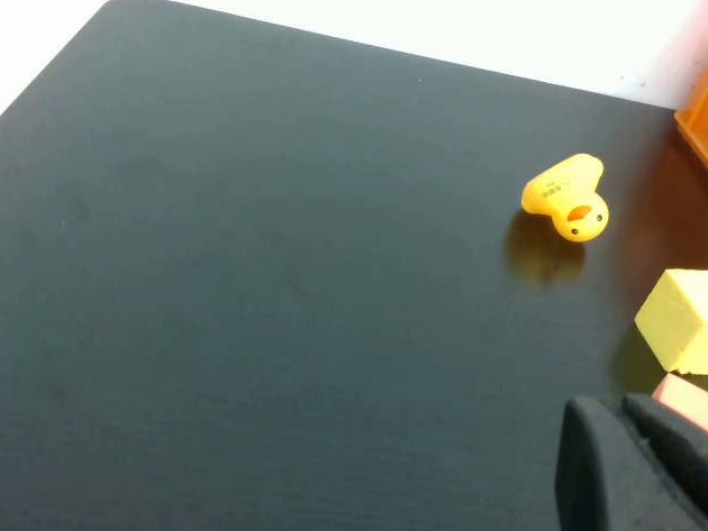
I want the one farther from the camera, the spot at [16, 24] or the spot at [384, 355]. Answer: The spot at [16, 24] lies farther out.
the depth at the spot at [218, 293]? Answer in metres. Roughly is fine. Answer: Somewhere near 0.31 m.
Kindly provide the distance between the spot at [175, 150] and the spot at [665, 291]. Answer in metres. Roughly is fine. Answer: About 0.27 m.
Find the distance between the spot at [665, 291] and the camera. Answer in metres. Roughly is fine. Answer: 0.33 m.
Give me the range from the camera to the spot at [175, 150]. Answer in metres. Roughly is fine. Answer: I'd say 0.39 m.
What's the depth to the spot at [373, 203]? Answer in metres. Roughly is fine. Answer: It's roughly 0.39 m from the lens.
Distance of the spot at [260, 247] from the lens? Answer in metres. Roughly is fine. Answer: Somewhere near 0.34 m.
